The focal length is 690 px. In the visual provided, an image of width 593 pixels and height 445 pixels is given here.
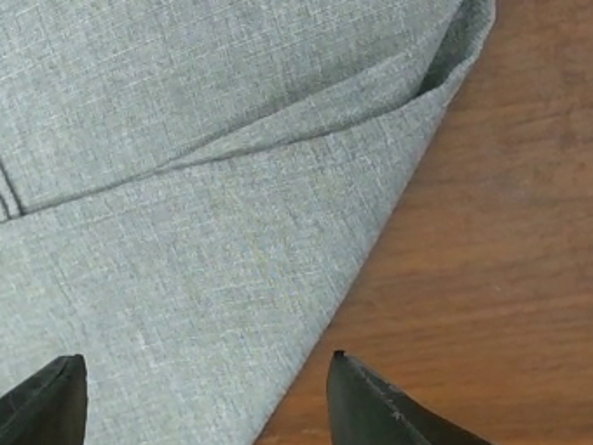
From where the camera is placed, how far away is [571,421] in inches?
10.42

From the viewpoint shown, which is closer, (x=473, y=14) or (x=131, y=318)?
(x=473, y=14)

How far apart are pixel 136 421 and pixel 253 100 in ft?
0.481

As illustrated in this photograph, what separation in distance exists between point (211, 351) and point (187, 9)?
4.98 inches

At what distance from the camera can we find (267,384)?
26.8 cm

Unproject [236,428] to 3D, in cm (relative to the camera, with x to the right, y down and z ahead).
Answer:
(-2.5, 8.6, 28.1)

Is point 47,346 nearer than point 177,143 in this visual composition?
No

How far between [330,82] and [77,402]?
136 millimetres

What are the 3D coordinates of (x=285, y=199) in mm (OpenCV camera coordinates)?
(-4, -7, 234)

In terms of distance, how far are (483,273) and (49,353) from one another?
17.6 cm

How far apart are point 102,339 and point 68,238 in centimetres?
4.6

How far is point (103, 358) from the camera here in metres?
0.276

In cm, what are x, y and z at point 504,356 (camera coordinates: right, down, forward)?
(7.5, 5.0, 25.8)

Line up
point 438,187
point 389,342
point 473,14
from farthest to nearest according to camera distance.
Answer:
point 389,342
point 438,187
point 473,14

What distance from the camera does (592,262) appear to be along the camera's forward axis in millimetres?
241

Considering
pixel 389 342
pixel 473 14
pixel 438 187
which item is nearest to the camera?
pixel 473 14

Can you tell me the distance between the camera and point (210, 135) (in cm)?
23.8

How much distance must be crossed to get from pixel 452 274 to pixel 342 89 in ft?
0.261

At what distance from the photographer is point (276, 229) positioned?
24.1 cm

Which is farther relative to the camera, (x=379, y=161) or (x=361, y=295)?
(x=361, y=295)

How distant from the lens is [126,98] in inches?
9.29

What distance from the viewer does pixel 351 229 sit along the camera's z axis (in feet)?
0.747

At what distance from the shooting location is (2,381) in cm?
28.5
